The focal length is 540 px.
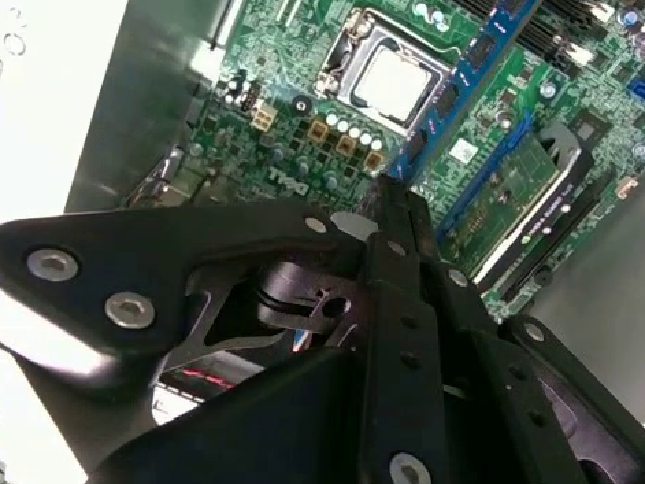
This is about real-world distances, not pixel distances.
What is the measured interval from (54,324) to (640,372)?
0.27m

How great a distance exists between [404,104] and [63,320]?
256 millimetres

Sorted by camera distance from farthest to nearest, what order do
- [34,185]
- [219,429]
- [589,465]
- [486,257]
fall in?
[486,257]
[34,185]
[589,465]
[219,429]

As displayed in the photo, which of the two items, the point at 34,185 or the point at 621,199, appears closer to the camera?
the point at 34,185

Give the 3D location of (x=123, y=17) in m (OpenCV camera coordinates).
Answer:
(-0.057, -0.065, 0.159)

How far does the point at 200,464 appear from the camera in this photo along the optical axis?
0.202 feet

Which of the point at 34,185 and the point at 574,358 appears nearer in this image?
the point at 574,358

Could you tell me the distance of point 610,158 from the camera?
0.996ft

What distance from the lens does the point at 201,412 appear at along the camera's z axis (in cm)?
7.0

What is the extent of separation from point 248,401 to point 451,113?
0.410 ft

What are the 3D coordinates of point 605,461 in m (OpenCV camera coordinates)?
(0.052, 0.040, 0.096)

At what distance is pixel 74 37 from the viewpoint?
6.40 inches

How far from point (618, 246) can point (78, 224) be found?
304 millimetres

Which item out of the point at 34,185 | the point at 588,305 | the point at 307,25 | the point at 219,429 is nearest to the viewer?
the point at 219,429

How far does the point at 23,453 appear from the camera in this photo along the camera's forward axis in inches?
3.06

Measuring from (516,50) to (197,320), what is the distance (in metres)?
0.25

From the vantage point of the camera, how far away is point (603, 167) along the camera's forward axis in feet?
1.01

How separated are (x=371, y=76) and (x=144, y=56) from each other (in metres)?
0.13

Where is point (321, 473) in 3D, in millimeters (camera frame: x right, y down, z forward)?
(0, 29, 67)

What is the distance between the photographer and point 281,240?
10.4 centimetres

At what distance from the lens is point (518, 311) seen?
365mm

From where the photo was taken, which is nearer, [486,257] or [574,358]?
[574,358]

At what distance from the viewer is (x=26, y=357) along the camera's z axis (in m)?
0.07
